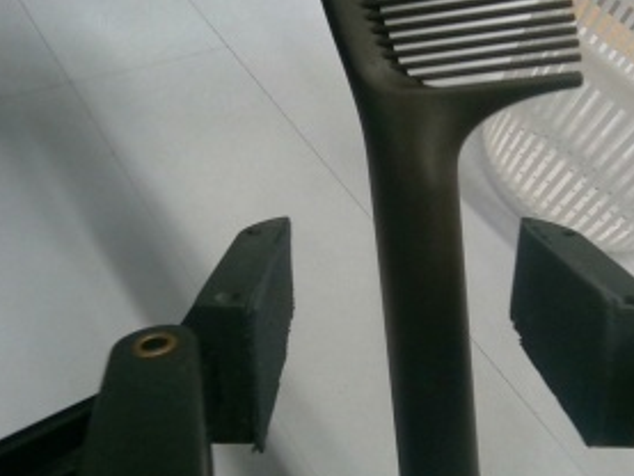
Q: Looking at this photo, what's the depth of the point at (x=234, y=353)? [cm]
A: 7 centimeters
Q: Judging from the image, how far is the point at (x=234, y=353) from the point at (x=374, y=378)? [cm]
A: 14 centimeters
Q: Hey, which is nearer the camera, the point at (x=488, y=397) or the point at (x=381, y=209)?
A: the point at (x=381, y=209)
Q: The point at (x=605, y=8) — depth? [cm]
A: 27 centimeters
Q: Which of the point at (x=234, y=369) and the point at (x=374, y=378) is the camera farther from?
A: the point at (x=374, y=378)
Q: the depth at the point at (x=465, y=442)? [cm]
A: 8 centimeters
